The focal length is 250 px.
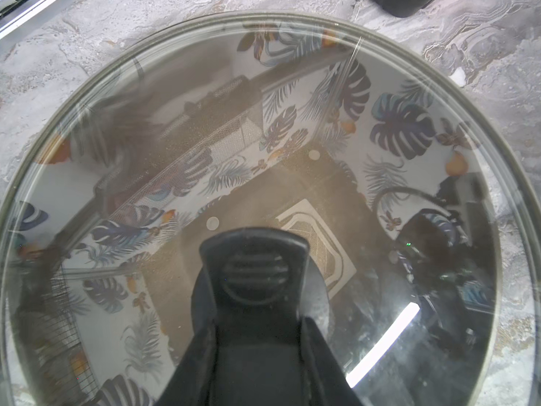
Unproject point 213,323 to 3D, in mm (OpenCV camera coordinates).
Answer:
(-20, 39, 87)

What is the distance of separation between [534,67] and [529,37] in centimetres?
3.1

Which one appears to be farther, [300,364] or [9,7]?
[9,7]

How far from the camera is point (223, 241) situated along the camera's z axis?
86 mm

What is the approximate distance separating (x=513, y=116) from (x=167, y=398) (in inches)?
13.92

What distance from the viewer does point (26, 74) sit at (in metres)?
0.248

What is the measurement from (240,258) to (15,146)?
0.311 m

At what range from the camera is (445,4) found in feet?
0.842

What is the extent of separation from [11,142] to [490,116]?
49.4 cm

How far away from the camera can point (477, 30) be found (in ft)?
0.839

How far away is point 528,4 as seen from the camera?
25.8cm

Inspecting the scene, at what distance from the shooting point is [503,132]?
0.252m

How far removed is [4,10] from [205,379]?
43.6 centimetres

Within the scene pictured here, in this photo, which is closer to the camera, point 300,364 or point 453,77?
point 300,364

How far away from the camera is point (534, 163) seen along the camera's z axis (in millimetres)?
251

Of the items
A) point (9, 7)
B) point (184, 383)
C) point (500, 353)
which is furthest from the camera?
point (9, 7)

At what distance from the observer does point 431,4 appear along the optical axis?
25.7cm

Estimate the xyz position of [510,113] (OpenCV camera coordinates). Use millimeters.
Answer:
(240, -85, 253)

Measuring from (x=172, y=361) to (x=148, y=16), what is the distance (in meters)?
0.318

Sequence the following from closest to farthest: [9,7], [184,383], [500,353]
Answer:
1. [184,383]
2. [500,353]
3. [9,7]

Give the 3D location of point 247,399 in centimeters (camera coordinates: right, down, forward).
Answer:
(-0.7, 5.4, 7.4)

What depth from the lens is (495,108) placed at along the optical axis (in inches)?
9.96

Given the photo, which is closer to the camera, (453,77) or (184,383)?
(184,383)
